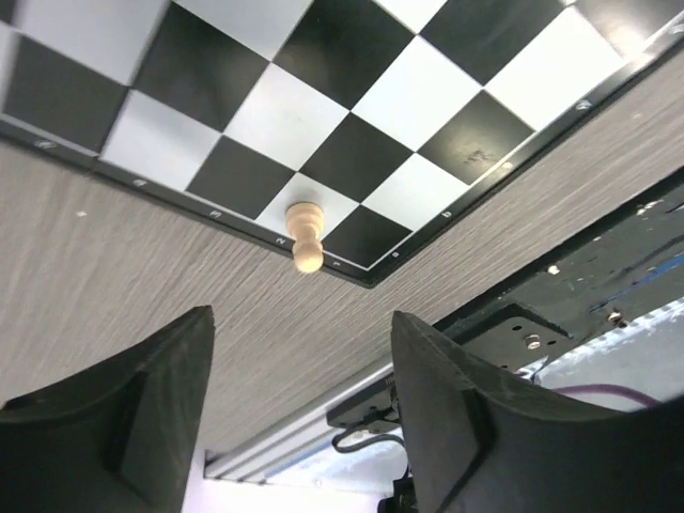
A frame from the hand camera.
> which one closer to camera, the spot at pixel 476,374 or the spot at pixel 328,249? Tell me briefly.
The spot at pixel 476,374 is the nearer one.
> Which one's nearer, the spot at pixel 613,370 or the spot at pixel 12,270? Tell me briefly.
The spot at pixel 12,270, it seems.
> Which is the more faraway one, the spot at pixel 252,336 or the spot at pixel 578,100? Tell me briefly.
The spot at pixel 252,336 is further.
